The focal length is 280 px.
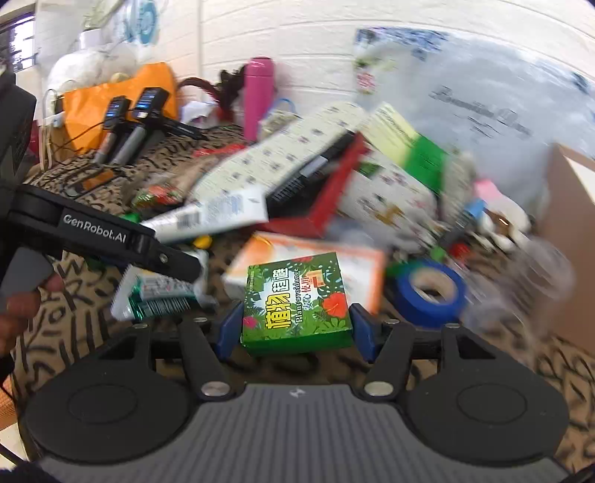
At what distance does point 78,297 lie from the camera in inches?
7.57

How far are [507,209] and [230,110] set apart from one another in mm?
639

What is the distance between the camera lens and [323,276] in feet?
0.47

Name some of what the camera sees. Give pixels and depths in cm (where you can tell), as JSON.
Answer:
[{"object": "green floral box", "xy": [298, 303], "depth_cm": 13.4}, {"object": "orange medicine box", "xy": [260, 256]}]

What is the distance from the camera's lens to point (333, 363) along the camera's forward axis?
0.16 meters

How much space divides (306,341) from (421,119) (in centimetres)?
41.9

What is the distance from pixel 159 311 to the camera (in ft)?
0.60

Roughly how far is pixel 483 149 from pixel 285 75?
1.434 feet

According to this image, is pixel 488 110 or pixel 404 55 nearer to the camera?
pixel 488 110

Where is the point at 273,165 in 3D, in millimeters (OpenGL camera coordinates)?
(-25, 79, -270)

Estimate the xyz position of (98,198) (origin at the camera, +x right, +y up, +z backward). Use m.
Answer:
(-0.326, 0.074, -0.360)

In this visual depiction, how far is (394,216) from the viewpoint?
227 mm

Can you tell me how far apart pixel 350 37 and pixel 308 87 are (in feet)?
0.48

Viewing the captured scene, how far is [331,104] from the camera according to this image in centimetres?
28.5

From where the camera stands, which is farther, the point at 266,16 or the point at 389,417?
the point at 266,16

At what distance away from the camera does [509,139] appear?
0.30 m

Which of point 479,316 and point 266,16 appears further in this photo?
point 266,16

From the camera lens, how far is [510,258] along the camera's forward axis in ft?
0.76
